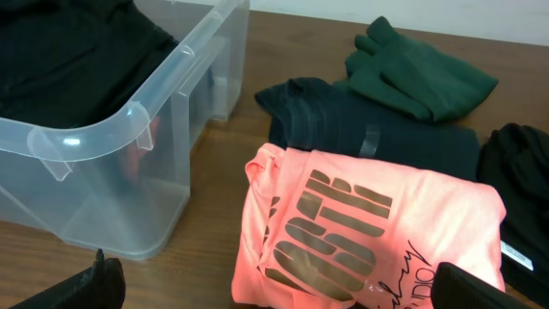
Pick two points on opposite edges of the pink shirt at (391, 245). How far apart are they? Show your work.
Actual size: about 16.7 cm
Edges: (241, 228), (500, 259)
Size in the image = sqrt((500 - 241)^2 + (259 - 228)^2) = 261 px
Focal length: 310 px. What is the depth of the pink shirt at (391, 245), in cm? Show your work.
Distance from the camera = focal length * actual size / size in the image = 310 * 16.7 / 261 = 19.8 cm
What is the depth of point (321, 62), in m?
0.447
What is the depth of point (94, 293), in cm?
8.1
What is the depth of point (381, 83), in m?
0.320
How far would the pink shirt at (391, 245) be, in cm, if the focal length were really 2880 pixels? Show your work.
Distance from the camera = focal length * actual size / size in the image = 2880 * 16.7 / 261 = 184.3 cm
